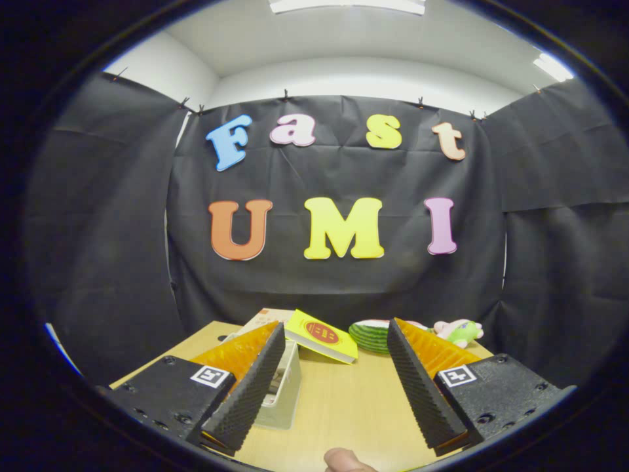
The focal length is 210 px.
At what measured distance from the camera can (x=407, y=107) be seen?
919 mm

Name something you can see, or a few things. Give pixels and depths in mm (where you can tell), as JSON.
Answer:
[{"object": "storage box", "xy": [284, 387], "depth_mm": 317}, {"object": "watermelon-slice toy", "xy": [371, 335], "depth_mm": 616}, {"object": "light wooden table", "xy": [342, 406]}]

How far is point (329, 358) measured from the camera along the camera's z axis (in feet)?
2.020

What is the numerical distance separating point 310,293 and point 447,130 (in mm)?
1241

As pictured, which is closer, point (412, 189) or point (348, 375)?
point (348, 375)

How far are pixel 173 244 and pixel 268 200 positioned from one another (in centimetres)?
63.1

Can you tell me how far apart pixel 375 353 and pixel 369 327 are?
0.138 meters

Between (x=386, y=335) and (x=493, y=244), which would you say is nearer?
(x=386, y=335)

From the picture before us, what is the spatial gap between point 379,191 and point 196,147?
42.65 inches

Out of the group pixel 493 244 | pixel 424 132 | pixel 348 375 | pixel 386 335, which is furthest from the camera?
pixel 424 132

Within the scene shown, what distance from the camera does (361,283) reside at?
2.941ft

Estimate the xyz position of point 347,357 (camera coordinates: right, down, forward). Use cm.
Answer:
(9.5, 44.6, 56.1)

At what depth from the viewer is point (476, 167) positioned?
822mm

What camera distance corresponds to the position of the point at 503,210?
77.7 centimetres

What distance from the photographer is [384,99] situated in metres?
0.932

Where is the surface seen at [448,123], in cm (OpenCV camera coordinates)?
(75.1, -76.1, 86.0)

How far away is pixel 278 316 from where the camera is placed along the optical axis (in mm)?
769

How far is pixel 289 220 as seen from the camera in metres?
0.952
